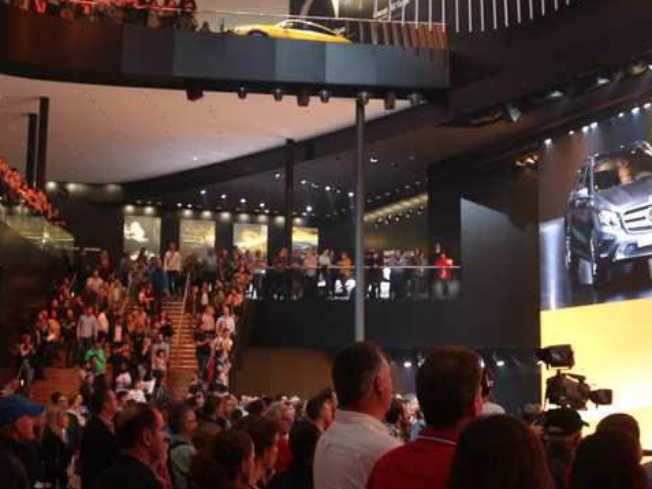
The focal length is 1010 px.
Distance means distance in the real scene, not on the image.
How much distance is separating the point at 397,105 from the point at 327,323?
16.2 feet

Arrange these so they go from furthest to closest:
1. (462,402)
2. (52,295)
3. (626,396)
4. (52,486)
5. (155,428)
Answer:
(52,295)
(626,396)
(52,486)
(155,428)
(462,402)

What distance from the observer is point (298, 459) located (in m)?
4.34

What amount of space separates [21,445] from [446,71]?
1561 centimetres

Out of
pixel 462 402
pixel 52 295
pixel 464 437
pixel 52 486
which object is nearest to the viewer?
pixel 464 437

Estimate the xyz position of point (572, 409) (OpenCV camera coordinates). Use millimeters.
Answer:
(1028, 688, 4203)

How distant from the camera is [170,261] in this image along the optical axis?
25.7 metres

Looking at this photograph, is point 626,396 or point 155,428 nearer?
point 155,428

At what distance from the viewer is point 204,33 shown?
1923cm

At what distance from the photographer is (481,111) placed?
62.2 feet

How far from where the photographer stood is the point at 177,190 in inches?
1163

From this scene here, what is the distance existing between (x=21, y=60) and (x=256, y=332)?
25.0 ft

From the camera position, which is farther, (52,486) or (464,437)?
(52,486)

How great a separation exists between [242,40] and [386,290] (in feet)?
21.1

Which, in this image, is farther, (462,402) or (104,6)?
(104,6)

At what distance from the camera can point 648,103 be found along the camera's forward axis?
1713 cm

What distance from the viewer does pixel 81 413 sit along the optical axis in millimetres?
13946

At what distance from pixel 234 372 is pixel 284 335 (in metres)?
1.44

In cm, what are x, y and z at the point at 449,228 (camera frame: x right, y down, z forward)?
(291, -37, 2376)

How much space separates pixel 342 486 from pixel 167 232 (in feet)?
95.7

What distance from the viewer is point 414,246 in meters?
29.8

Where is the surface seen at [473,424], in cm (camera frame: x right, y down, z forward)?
(28, 33, 188)

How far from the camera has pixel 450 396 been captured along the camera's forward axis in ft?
8.21
